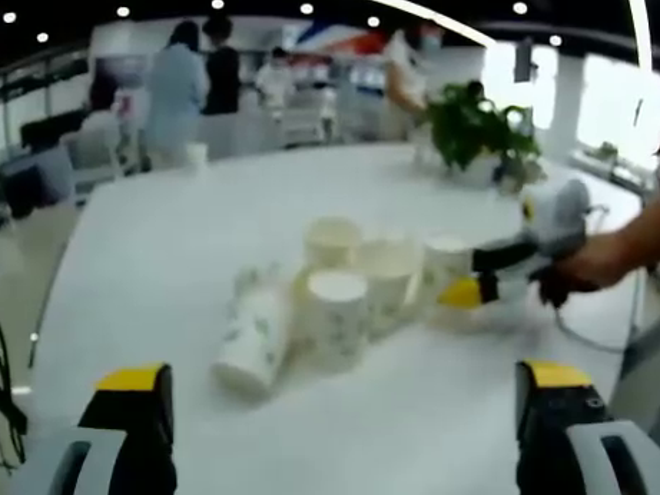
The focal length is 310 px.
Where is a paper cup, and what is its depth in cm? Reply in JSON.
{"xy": [338, 308], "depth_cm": 24.6}
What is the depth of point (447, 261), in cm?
30.5
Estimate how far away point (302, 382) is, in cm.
24.9
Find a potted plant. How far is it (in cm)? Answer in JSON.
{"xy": [478, 142], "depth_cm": 78.5}
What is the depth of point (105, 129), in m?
1.614
